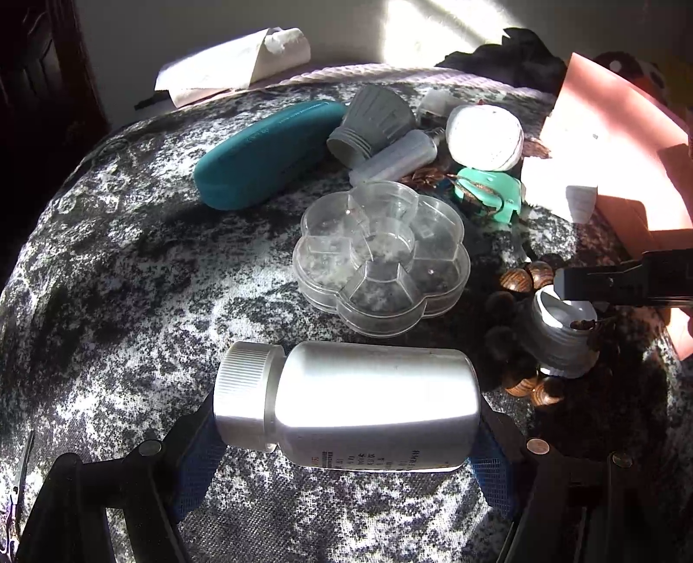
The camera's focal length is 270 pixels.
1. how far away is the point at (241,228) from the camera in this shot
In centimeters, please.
The point at (241,228) sits about 19.9 cm away.
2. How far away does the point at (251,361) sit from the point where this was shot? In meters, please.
It's about 0.086 m away.
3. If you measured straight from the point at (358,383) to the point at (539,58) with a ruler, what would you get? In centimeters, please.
Best guess: 75.0 cm.
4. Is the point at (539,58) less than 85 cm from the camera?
Yes
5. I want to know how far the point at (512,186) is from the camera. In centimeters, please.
About 21.5 cm.
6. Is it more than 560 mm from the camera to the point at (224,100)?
No
